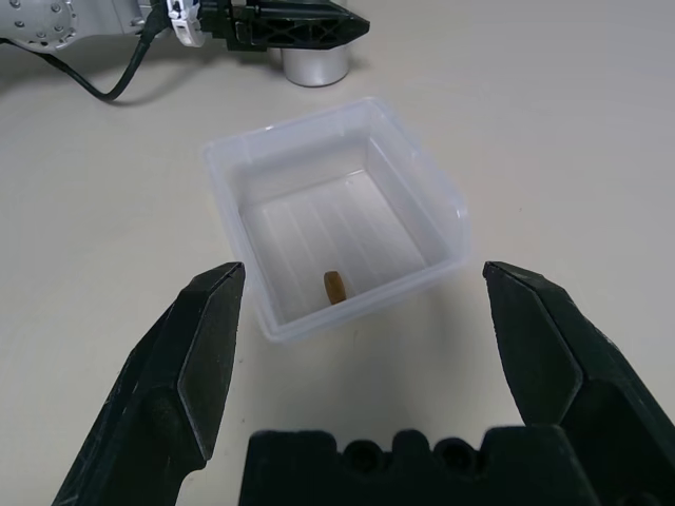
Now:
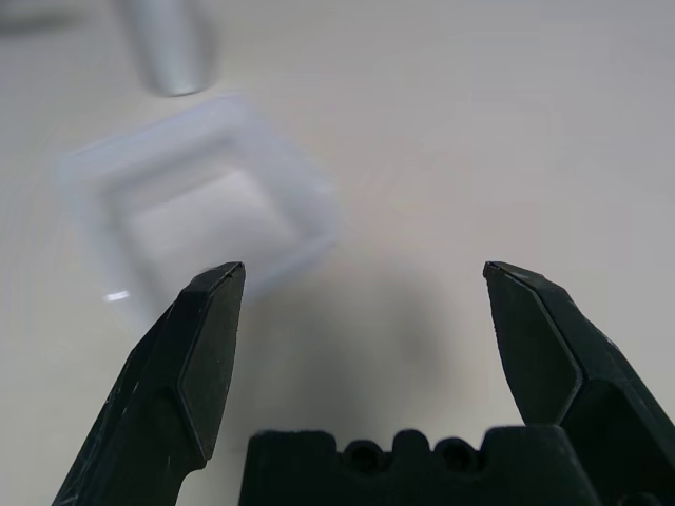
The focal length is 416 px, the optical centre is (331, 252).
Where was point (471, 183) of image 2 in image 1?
[614, 221]
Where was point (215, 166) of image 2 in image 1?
[339, 164]
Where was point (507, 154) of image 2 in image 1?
[662, 192]
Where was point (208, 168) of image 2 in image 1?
[332, 165]
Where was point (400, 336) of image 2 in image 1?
hidden
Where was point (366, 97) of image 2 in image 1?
[501, 108]
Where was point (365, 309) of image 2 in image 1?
[482, 342]
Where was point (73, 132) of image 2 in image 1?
[208, 113]
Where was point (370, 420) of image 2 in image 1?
hidden
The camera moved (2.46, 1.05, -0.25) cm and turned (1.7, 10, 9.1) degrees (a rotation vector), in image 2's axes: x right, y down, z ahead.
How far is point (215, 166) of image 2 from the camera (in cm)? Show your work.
Same point in image 1: (339, 164)
Lens distortion: small
Corrected for the turn = (339, 164) rotated by (-1.7, -10, -9.1) degrees = (253, 181)
Disparity in x = 253 - 215 = 38 px
Pixels from centre = 253 - 331 = -78 px
Depth = (focal length * move right - pixels from centre * move ahead) / disparity = (416 * 2.46 - (-78) * (-0.25)) / 38 = (1023.36 - 19.5) / 38 = 1003.86 / 38 = 26.4 cm
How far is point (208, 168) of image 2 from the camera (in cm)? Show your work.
Same point in image 1: (332, 165)
Lens distortion: small
Corrected for the turn = (332, 165) rotated by (-1.7, -10, -9.1) degrees = (246, 183)
Disparity in x = 246 - 208 = 38 px
Pixels from centre = 246 - 331 = -85 px
Depth = (focal length * move right - pixels from centre * move ahead) / disparity = (416 * 2.46 - (-85) * (-0.25)) / 38 = (1023.36 - 21.25) / 38 = 1002.11 / 38 = 26.4 cm
